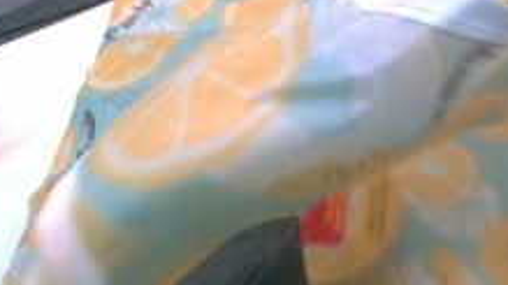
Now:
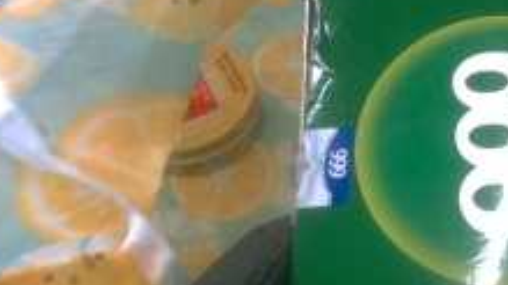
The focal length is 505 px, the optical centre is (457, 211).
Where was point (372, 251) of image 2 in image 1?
out of view
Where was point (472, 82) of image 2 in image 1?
out of view
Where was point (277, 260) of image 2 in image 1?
on the gripper
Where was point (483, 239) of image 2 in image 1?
out of view
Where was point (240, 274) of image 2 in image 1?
on the gripper
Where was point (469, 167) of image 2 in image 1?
out of view
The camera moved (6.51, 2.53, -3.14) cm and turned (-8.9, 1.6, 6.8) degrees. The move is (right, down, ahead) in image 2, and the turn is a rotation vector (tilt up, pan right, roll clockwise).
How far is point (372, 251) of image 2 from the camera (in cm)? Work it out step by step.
Match in image 1: out of view, so can't triangulate
Estimated depth ~ 7.3 cm
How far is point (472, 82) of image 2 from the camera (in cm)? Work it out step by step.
Match in image 1: out of view, so can't triangulate
Estimated depth ~ 8.3 cm
